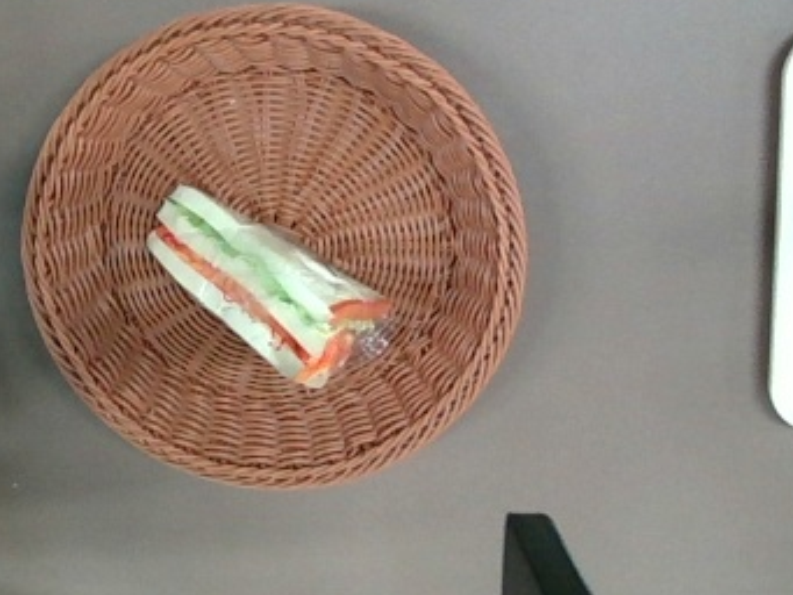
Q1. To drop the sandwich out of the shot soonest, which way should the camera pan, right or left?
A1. Right.

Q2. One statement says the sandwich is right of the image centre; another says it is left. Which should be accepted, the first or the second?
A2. The second.

